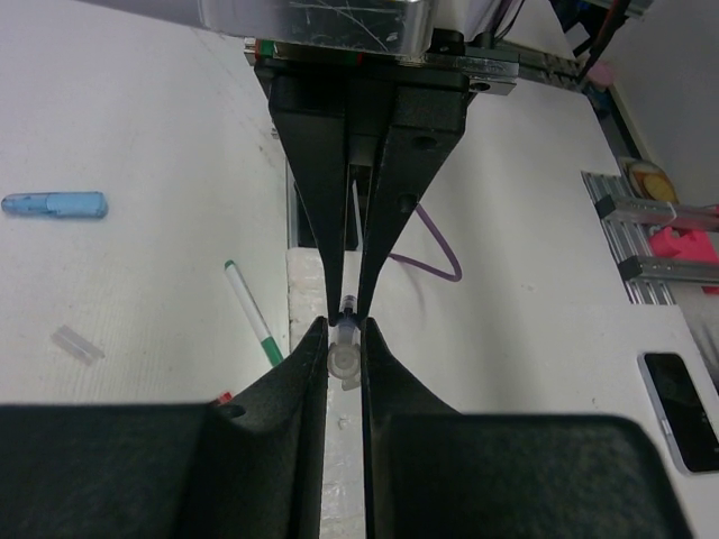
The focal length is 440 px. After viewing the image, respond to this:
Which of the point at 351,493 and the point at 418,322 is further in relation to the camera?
the point at 418,322

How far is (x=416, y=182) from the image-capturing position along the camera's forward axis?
5.82 inches

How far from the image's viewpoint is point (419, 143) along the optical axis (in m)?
0.129

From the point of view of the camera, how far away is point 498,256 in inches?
23.48

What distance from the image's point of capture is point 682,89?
2266 mm

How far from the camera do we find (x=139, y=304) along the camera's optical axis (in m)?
0.414

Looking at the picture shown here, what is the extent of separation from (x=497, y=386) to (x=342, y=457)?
0.200m

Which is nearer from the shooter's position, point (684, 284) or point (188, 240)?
point (188, 240)

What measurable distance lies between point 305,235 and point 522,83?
0.575 metres

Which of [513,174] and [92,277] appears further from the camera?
[513,174]

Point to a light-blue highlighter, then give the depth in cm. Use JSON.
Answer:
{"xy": [55, 204], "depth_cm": 41.9}

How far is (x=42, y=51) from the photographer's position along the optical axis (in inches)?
19.98

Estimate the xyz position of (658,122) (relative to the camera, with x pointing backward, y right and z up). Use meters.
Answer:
(-2.401, 1.622, 0.831)

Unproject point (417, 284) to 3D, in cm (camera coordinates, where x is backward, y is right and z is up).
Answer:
(-52.7, 6.1, -1.4)

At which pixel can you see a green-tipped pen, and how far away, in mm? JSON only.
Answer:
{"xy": [253, 313], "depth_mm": 442}

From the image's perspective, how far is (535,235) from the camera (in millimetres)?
641

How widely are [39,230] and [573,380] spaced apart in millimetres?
612

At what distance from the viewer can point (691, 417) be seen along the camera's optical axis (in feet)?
1.859

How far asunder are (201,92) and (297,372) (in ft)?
1.816
